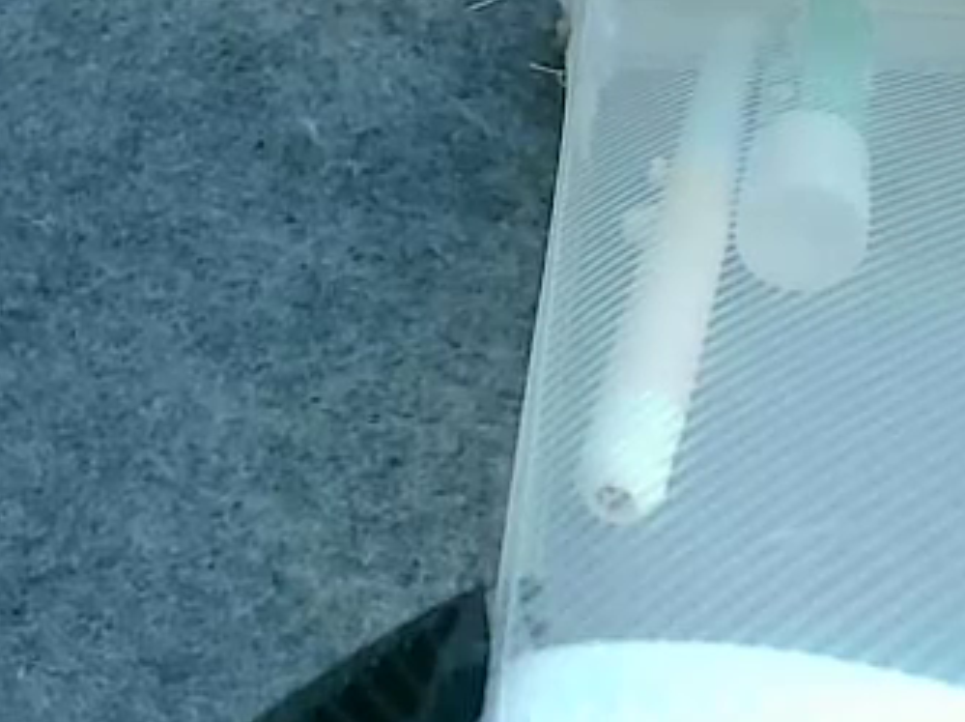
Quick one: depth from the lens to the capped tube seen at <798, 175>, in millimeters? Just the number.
261

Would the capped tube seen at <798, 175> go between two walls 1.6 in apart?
yes

